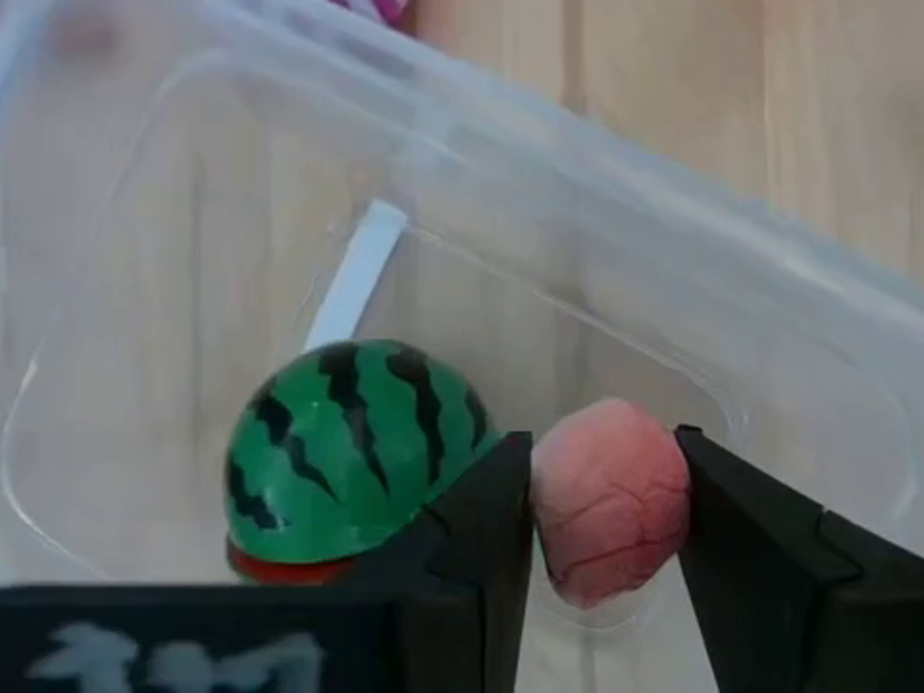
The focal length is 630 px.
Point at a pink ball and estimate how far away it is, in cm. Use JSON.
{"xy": [611, 482], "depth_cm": 8.6}
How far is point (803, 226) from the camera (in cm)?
15.5
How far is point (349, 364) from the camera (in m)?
0.14
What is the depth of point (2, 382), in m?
0.19
